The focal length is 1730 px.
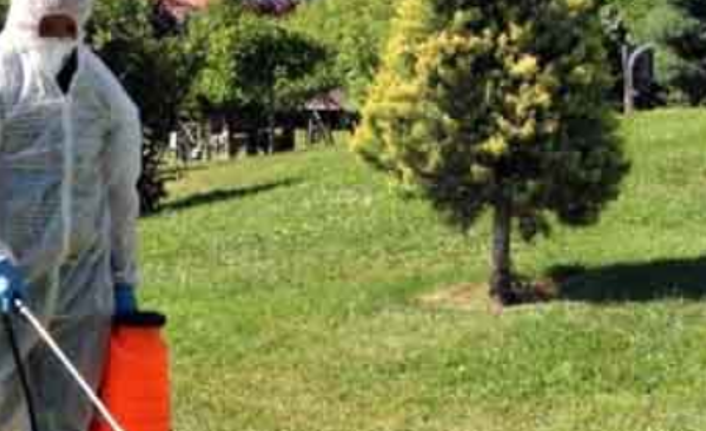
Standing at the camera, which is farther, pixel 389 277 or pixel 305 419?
pixel 389 277

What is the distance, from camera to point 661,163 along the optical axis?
55.1ft

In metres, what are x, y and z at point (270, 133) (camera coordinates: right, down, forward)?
(-1.94, -1.96, 41.63)

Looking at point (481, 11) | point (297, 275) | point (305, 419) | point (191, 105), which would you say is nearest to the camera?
point (305, 419)

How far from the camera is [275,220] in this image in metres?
16.8

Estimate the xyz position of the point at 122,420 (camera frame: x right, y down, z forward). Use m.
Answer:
(-0.76, 0.68, 5.82)

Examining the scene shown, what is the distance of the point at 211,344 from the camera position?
36.1 ft

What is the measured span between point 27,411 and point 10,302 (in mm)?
512

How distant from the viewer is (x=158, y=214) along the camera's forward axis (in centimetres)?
1916

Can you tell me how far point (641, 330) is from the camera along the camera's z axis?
33.5 ft

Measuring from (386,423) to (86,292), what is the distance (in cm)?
303

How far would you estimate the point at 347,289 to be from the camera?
12556 millimetres

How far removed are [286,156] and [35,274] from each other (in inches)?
740

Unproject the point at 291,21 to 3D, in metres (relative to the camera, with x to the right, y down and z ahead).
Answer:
(-1.96, -6.24, 55.95)

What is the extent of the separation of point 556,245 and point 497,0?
9.57 ft

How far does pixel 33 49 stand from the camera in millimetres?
5791

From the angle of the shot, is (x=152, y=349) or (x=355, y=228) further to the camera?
(x=355, y=228)

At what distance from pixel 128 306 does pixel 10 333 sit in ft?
1.36

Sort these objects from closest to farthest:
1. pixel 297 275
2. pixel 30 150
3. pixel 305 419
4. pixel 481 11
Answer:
pixel 30 150, pixel 305 419, pixel 481 11, pixel 297 275

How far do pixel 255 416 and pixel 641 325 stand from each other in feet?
8.67

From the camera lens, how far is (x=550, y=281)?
1216 cm

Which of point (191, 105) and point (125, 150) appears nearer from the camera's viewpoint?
point (125, 150)

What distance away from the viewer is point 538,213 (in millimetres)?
11540
